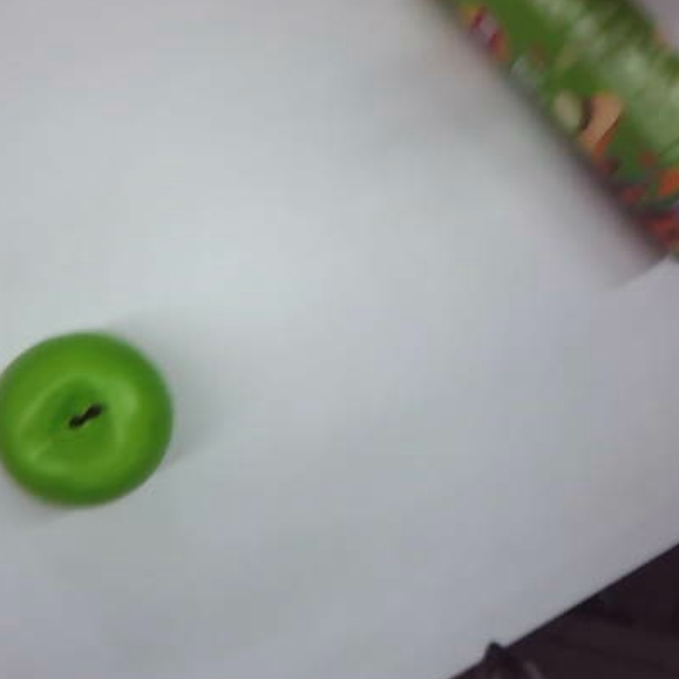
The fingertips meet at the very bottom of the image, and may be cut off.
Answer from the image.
How far does the hand have to reach forward to get level with the can? Round it.
34 centimeters
Would a move to the left bring the gripper in line with the apple?
Yes
The gripper must shift which way to line up with the can, left or right?
Right
How far must the jaws travel forward to reach the level of the apple? Round it.
21 centimeters
